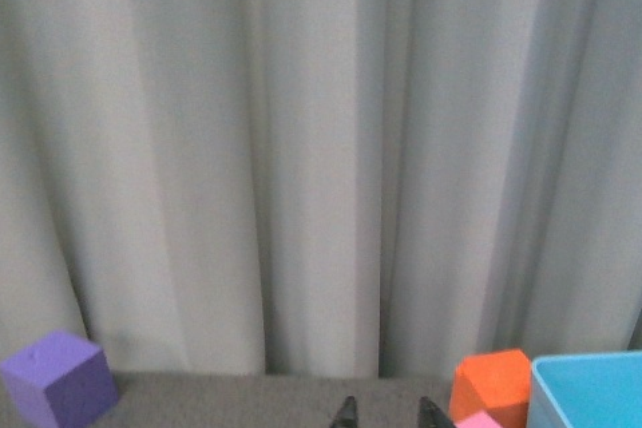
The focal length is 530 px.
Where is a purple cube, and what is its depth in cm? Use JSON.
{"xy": [59, 384], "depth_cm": 43.9}
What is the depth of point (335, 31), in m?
0.384
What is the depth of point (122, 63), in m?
0.392
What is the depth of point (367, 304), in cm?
49.2
